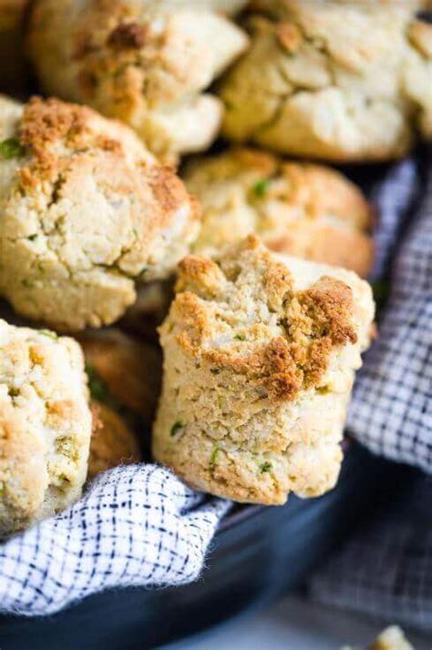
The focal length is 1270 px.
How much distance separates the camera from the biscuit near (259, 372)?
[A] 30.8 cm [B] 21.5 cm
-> [A] 30.8 cm
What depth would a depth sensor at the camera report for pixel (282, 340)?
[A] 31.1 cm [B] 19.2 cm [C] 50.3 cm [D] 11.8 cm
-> [A] 31.1 cm
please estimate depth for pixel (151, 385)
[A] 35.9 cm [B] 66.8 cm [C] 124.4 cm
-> [A] 35.9 cm
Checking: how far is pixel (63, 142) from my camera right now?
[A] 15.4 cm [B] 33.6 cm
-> [B] 33.6 cm
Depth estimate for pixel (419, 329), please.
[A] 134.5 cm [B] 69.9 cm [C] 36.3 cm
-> [C] 36.3 cm
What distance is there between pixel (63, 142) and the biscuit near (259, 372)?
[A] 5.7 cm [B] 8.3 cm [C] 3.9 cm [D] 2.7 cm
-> [B] 8.3 cm
